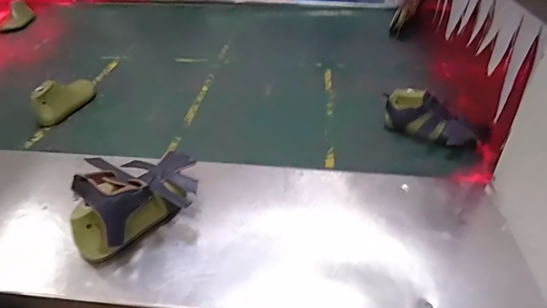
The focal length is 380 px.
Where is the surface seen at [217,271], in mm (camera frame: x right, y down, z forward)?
(-66, 139, 454)

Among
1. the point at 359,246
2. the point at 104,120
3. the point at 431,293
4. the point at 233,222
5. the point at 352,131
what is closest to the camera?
the point at 431,293

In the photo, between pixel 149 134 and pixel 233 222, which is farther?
pixel 149 134

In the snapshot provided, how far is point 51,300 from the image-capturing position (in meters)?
0.421

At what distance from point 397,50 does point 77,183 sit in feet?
2.937

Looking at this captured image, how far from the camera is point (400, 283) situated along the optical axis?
42.9 centimetres

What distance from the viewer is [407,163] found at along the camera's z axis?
63.6 centimetres

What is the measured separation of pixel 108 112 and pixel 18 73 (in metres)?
0.284

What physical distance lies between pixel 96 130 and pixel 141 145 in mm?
91

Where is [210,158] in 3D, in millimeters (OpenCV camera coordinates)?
(-134, 9, 822)

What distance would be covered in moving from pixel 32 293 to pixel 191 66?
2.225 feet

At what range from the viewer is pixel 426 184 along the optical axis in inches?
21.88

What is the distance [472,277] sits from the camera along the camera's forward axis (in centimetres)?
43.6

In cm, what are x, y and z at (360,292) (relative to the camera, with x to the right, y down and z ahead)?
(9.5, 15.1, 42.1)

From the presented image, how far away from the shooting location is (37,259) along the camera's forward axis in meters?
0.464

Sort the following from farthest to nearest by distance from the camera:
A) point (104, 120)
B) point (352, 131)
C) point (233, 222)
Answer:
point (104, 120), point (352, 131), point (233, 222)

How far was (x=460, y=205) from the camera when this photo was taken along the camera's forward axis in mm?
522

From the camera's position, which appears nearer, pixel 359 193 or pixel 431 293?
pixel 431 293

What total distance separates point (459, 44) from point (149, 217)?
2.010ft

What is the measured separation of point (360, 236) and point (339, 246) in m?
0.030

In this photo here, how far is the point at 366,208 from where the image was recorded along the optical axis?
520 millimetres

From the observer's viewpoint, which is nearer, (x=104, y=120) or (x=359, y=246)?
(x=359, y=246)

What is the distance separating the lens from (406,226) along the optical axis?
0.492 m
